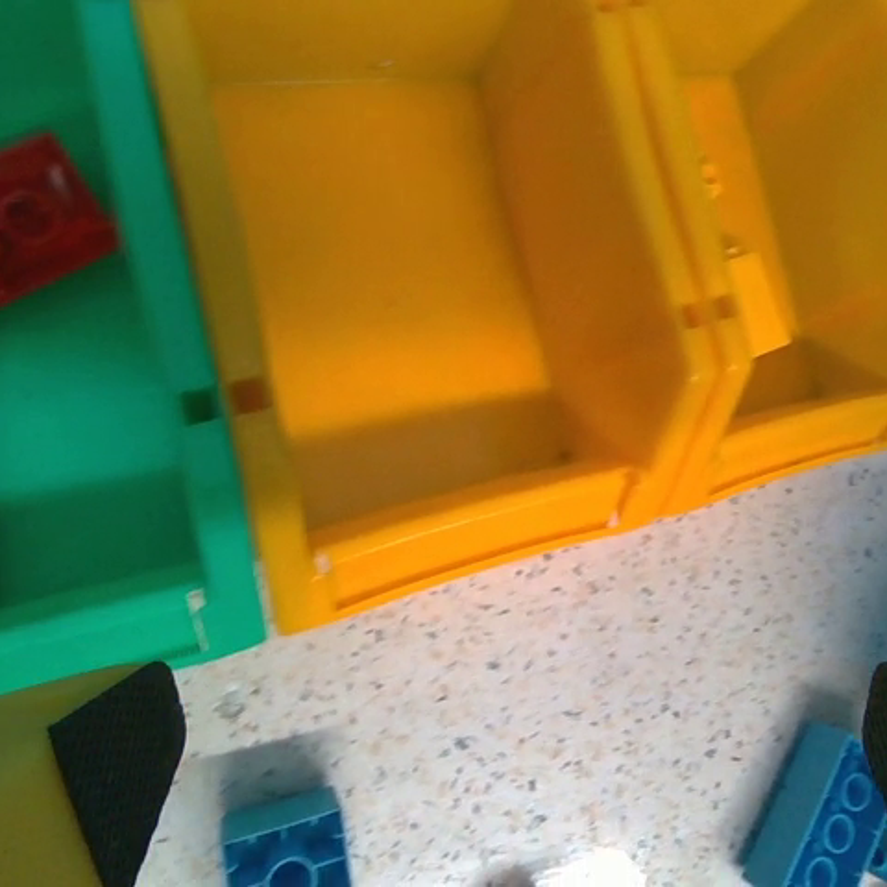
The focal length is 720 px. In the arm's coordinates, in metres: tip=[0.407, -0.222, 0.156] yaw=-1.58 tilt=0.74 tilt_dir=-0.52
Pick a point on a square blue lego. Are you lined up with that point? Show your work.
Square blue lego: pixel (285, 841)
Spot straight below the gripper: (342, 618)
Offset right in the picture: about -0.016 m
Offset up in the picture: about -0.057 m
Picture right, in the arm's axes = (cos(yaw), sin(yaw)) = (cos(-1.58), sin(-1.58)) = (-0.009, -1.000)
Picture up, in the arm's axes = (-sin(yaw), cos(yaw)) = (1.000, -0.009)
Move = offset right * picture right + offset up * picture up = -0.016 * (-0.009, -1.000) + (-0.057) * (1.000, -0.009) = (-0.057, 0.017) m
Target = tip + move = (0.407, -0.222) + (-0.057, 0.017) = (0.350, -0.205) m
Distance to move = sqrt((-0.057)^2 + 0.017^2) = 0.059 m
Lined up (within 0.02 m)? 0.059 >= 0.02, so no
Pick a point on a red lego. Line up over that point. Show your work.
Red lego: pixel (15, 220)
Spot straight below the gripper: (342, 618)
Offset right in the picture: about -0.091 m
Offset up in the picture: about 0.103 m
Picture right, in the arm's axes = (cos(yaw), sin(yaw)) = (cos(-1.58), sin(-1.58)) = (-0.009, -1.000)
Picture up, in the arm's axes = (-sin(yaw), cos(yaw)) = (1.000, -0.009)
Move = offset right * picture right + offset up * picture up = -0.091 * (-0.009, -1.000) + 0.103 * (1.000, -0.009) = (0.104, 0.090) m
Target = tip + move = (0.407, -0.222) + (0.104, 0.090) = (0.511, -0.132) m
Distance to move = sqrt(0.104^2 + 0.090^2) = 0.138 m
Already lined up (within 0.02 m)? 0.138 >= 0.02, so no
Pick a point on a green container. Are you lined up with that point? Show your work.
Green container: pixel (117, 558)
Spot straight below the gripper: (342, 618)
Offset right in the picture: about -0.064 m
Offset up in the picture: about 0.018 m
Picture right, in the arm's axes = (cos(yaw), sin(yaw)) = (cos(-1.58), sin(-1.58)) = (-0.009, -1.000)
Picture up, in the arm's axes = (-sin(yaw), cos(yaw)) = (1.000, -0.009)
Move = offset right * picture right + offset up * picture up = -0.064 * (-0.009, -1.000) + 0.018 * (1.000, -0.009) = (0.019, 0.064) m
Target = tip + move = (0.407, -0.222) + (0.019, 0.064) = (0.426, -0.158) m
Distance to move = sqrt(0.019^2 + 0.064^2) = 0.067 m
Lined up (within 0.02 m)? 0.067 >= 0.02, so no
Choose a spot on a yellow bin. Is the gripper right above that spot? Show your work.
Yellow bin: pixel (499, 340)
Spot straight below the gripper: (342, 618)
Offset right in the picture: about 0.048 m
Offset up in the picture: about 0.092 m
Picture right, in the arm's axes = (cos(yaw), sin(yaw)) = (cos(-1.58), sin(-1.58)) = (-0.009, -1.000)
Picture up, in the arm's axes = (-sin(yaw), cos(yaw)) = (1.000, -0.009)
Move = offset right * picture right + offset up * picture up = 0.048 * (-0.009, -1.000) + 0.092 * (1.000, -0.009) = (0.092, -0.049) m
Target = tip + move = (0.407, -0.222) + (0.092, -0.049) = (0.499, -0.271) m
Distance to move = sqrt(0.092^2 + (-0.049)^2) = 0.104 m
Lined up (within 0.02 m)? 0.104 >= 0.02, so no
